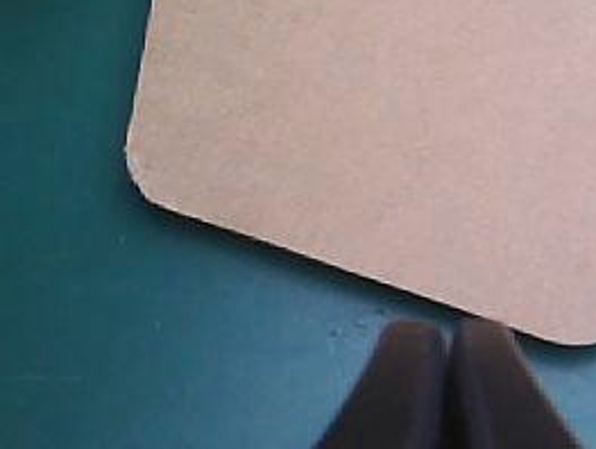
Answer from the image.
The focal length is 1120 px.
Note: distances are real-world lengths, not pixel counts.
How far apart, point to point, are the spot at (103, 10) and the spot at (182, 339)?
Answer: The straight-line distance between the spot at (103, 10) and the spot at (182, 339) is 92 millimeters.
How far is the spot at (461, 277) located from the spot at (572, 12)?
Answer: Measured in 3D, the distance from the spot at (461, 277) to the spot at (572, 12) is 74 millimeters.
Is the spot at (370, 143) in excess of 500 millimeters from the lens?
Answer: No
How much distance separates the camera from the spot at (461, 277)?
Answer: The photo places the spot at (461, 277) at a depth of 245 millimeters.
What's the range from the camera to the spot at (182, 339)?
Answer: The camera sees the spot at (182, 339) at a depth of 259 millimeters.
What's the distance from my viewpoint to the spot at (309, 295)?
Answer: The distance between the lens and the spot at (309, 295) is 260 millimeters.
Where along the depth axis is the spot at (415, 41), counting from the camera?
Answer: In this image, the depth of the spot at (415, 41) is roughly 268 millimeters.
